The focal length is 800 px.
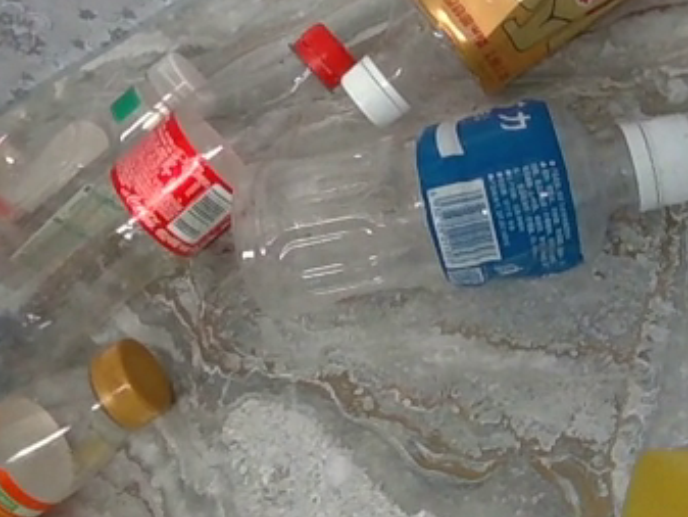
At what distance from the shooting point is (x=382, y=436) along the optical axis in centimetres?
32.3

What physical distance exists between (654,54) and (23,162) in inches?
13.88

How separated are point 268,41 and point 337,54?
106 mm

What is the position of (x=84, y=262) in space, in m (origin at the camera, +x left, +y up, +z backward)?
(0.153, -0.003, -0.456)

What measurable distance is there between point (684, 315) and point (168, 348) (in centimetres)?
23.6

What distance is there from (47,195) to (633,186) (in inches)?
12.48

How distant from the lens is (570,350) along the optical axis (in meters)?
0.299

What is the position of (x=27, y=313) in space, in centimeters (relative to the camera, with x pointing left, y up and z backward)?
(18.3, -3.3, -44.4)

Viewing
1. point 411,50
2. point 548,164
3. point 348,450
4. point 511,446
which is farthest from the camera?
point 411,50

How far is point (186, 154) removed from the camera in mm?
365

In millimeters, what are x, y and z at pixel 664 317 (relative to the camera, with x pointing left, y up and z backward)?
(-106, -19, -287)

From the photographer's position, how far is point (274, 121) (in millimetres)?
427

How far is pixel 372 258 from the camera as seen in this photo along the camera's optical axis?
0.359 m

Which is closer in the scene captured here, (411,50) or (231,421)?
(231,421)

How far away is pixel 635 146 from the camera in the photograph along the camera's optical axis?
28.0 centimetres

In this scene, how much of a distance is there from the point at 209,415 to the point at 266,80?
190 mm

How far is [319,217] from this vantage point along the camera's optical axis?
384 mm

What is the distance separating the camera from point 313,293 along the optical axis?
368 millimetres

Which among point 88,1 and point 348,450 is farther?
point 88,1

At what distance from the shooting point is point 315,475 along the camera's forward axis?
1.086 feet

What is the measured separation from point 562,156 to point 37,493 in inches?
10.76

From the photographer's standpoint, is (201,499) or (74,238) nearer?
(201,499)

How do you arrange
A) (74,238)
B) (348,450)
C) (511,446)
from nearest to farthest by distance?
(511,446)
(348,450)
(74,238)
